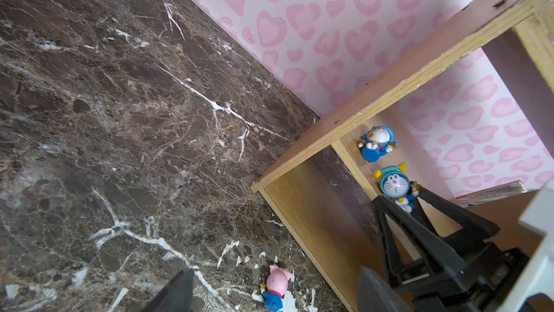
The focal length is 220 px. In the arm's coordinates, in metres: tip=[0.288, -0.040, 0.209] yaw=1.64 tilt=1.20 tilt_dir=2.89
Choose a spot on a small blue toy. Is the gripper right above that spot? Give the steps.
Small blue toy: pixel (377, 144)
Going straight down, the gripper lands at: (151, 303)
Gap right in the picture ≈ 0.145 m
Gap up in the picture ≈ 0.141 m
Picture right, in the arm's axes = (cos(yaw), sin(yaw)) = (cos(1.64), sin(1.64)) = (-0.069, 0.998)
Picture up, in the arm's axes = (-sin(yaw), cos(yaw)) = (-0.998, -0.069)
Move = gap right × picture right + gap up × picture up = 0.145 × (-0.069, 0.998) + 0.141 × (-0.998, -0.069) = (-0.151, 0.135) m
Goal = tip + move = (0.288, -0.040) + (-0.151, 0.135) = (0.137, 0.095) m
Length of the move = √((-0.151)² + 0.135²) = 0.203 m
Lined up (within 0.02 m)? 0.203 ≥ 0.02, so no
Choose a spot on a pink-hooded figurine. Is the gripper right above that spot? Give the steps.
Pink-hooded figurine: pixel (278, 278)
Going straight down, the gripper lands at: (151, 303)
Gap right in the picture ≈ 0.142 m
Gap up in the picture ≈ 0.030 m
Picture right, in the arm's axes = (cos(yaw), sin(yaw)) = (cos(1.64), sin(1.64)) = (-0.069, 0.998)
Picture up, in the arm's axes = (-sin(yaw), cos(yaw)) = (-0.998, -0.069)
Move = gap right × picture right + gap up × picture up = 0.142 × (-0.069, 0.998) + 0.030 × (-0.998, -0.069) = (-0.040, 0.140) m
Goal = tip + move = (0.288, -0.040) + (-0.040, 0.140) = (0.248, 0.100) m
Length of the move = √((-0.040)² + 0.140²) = 0.146 m
Lined up (within 0.02 m)? 0.146 ≥ 0.02, so no
